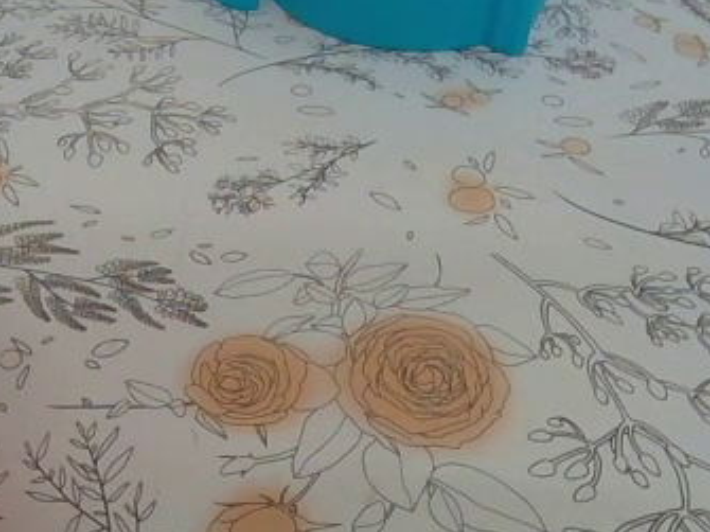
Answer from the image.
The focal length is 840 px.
How far into the scene is the spot at (352, 458), counting from the camera in meters? No need to be exact. Use a full sentence.
The picture puts the spot at (352, 458) at a depth of 0.18 m.
What distance separates the spot at (583, 113) from the camera in meters? No need to be exact. Use a full sentence.
The spot at (583, 113) appears at a camera distance of 0.28 m.
What depth does the camera see the spot at (56, 98) at in meters? No need to be exact. Use a full sentence.
Relative to the camera, the spot at (56, 98) sits at a depth of 0.26 m.
Find the depth of the spot at (371, 251). Give it in meters. No need to be exact. Use a full sentence.
The spot at (371, 251) sits 0.23 m from the camera.
How far from the spot at (56, 98) is the spot at (583, 113) in meters? No need to be exact. Use a full sentence.
The direct distance between the spot at (583, 113) and the spot at (56, 98) works out to 0.17 m.
